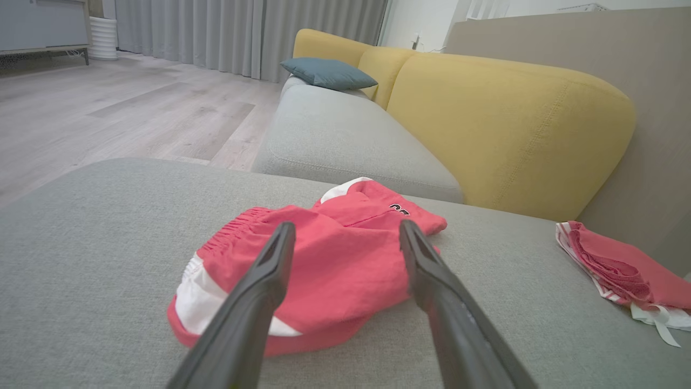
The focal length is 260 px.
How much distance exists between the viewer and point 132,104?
158.6 centimetres

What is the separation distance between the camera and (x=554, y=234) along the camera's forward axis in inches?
19.08

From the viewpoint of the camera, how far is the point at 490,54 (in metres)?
1.24

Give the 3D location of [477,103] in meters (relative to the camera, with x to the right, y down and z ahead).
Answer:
(0.395, -0.310, 0.784)

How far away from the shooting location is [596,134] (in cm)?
58.7

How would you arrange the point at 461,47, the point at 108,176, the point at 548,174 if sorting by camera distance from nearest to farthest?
the point at 108,176, the point at 548,174, the point at 461,47

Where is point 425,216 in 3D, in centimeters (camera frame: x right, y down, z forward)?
(10.9, 1.4, 36.2)

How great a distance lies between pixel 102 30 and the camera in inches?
89.57

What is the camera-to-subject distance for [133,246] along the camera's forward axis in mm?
242

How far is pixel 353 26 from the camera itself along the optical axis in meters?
3.23

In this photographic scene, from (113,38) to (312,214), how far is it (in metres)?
3.51

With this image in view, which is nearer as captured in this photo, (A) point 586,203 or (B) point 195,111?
(A) point 586,203

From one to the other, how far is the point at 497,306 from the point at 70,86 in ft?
8.30

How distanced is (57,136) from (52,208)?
1.26 m

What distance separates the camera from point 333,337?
196mm

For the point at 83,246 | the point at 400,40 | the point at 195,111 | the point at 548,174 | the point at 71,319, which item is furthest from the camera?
the point at 400,40

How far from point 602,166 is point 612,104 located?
0.503ft

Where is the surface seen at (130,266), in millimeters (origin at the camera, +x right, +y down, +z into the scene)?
(-187, 52, 223)

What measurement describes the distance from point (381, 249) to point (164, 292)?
0.587 feet

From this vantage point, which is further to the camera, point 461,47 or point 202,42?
point 202,42

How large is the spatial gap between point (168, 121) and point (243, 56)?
2.23m

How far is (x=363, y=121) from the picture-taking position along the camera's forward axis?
952 mm

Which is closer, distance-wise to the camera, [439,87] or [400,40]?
[439,87]
